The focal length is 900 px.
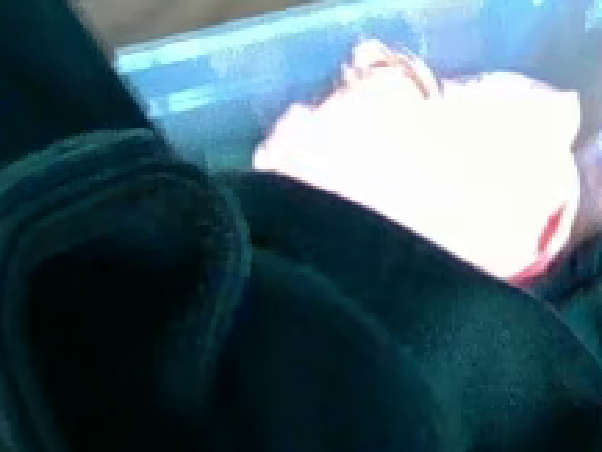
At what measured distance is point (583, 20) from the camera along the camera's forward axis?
0.511 meters

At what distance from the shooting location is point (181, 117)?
1.623ft

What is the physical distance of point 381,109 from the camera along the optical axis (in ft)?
1.605

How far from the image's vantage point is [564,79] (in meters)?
0.535

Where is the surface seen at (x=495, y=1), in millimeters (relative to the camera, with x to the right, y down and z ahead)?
(106, -121, 512)

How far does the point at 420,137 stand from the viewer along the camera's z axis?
50.3cm

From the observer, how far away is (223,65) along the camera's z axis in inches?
18.56

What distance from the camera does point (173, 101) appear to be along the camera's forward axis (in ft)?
1.582

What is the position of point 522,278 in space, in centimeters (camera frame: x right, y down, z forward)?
(12.9, 3.2, 52.7)

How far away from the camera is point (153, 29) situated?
61.9 cm

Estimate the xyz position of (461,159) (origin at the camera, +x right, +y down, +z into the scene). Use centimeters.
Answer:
(9.0, -3.6, 51.2)

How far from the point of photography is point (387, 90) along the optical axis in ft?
1.610

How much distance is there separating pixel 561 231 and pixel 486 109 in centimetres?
8.2
